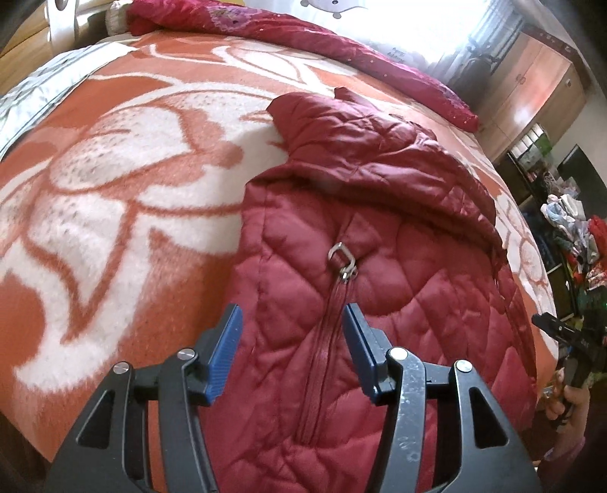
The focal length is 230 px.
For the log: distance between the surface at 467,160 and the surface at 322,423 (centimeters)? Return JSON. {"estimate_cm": 89.3}
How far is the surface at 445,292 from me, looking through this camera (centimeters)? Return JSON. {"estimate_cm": 20.2}
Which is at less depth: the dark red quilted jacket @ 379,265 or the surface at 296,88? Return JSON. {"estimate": "dark red quilted jacket @ 379,265"}
